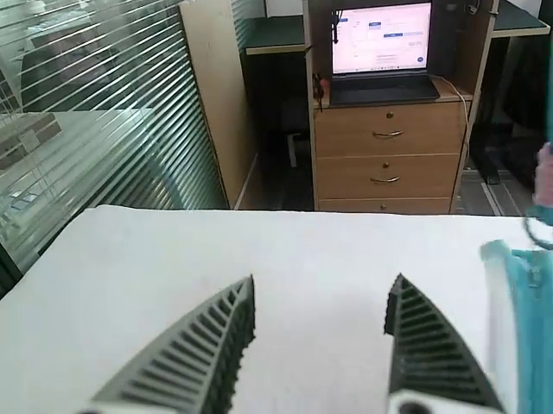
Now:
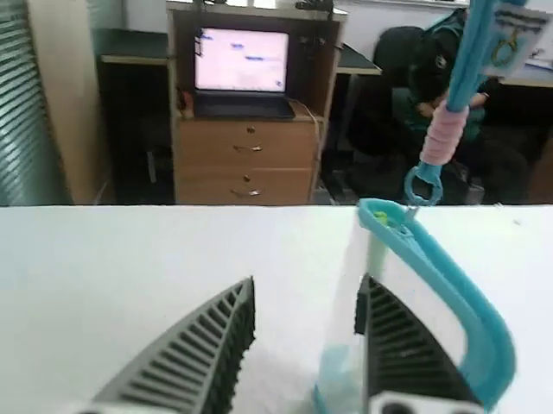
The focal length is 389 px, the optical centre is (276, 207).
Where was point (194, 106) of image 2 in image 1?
[331, 94]
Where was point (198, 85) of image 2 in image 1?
[335, 71]
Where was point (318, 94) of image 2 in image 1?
[468, 68]
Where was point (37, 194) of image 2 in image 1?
[197, 185]
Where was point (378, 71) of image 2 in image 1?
[546, 29]
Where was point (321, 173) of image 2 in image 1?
[471, 154]
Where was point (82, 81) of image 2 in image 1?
[230, 77]
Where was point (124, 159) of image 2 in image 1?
[265, 144]
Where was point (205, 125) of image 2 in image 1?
[340, 112]
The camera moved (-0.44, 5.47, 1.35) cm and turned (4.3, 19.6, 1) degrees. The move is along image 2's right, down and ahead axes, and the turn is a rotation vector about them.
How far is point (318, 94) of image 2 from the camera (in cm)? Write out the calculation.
Match in image 1: (468, 68)
Lens distortion: small
With the camera's turn undone = (468, 68) rotated by (-4.3, -19.6, -1) degrees = (317, 110)
Parallax in y = 110 - 94 = 16 px
Pixels from centre = 110 - 207 = -97 px
Depth = (focal length * move down - pixels from centre * move ahead) / parallax = (389 * 5.47 - (-97) * 1.35) / 16 = (2127.83 - (-130.95)) / 16 = 2258.78 / 16 = 141.2 cm
